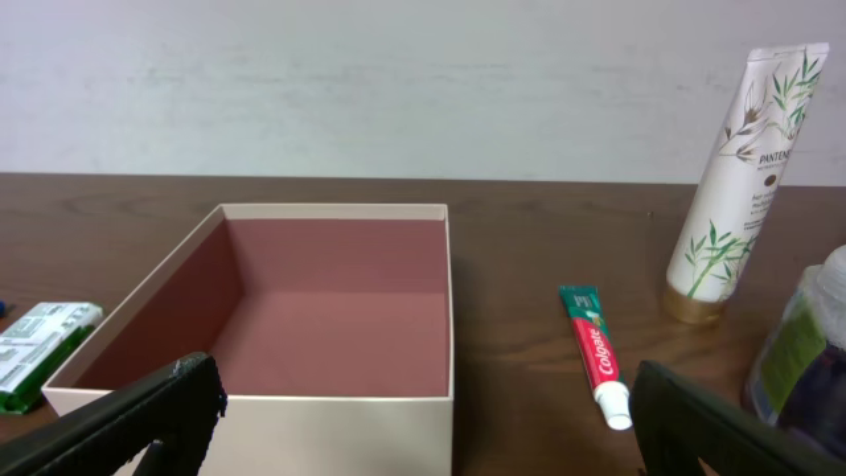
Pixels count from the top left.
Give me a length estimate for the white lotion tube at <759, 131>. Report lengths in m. 0.208 metres.
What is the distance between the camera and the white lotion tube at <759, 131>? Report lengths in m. 0.273 metres.
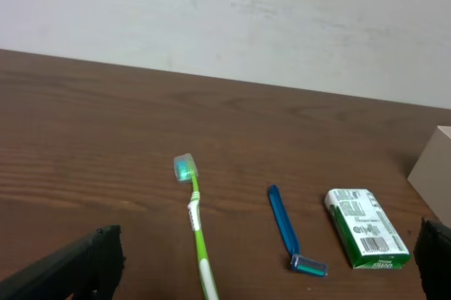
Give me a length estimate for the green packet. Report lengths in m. 0.087 metres.
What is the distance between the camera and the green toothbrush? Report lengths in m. 0.345 metres.
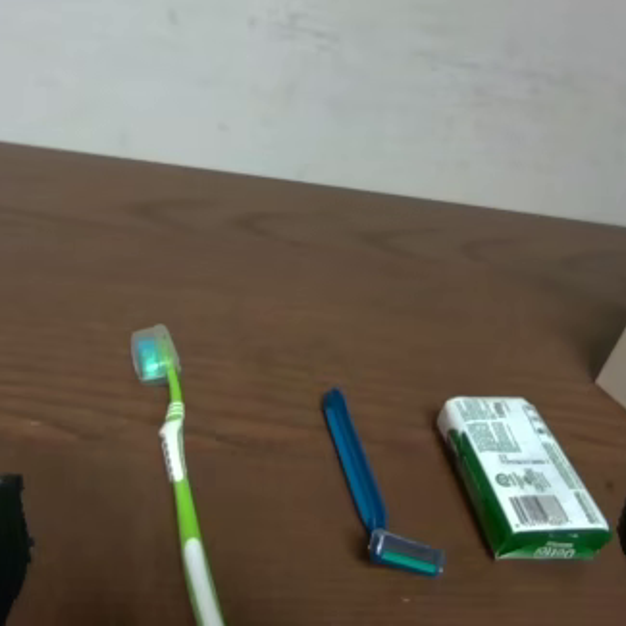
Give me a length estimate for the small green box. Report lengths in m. 0.089 metres.
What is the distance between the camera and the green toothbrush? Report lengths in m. 0.346 metres.
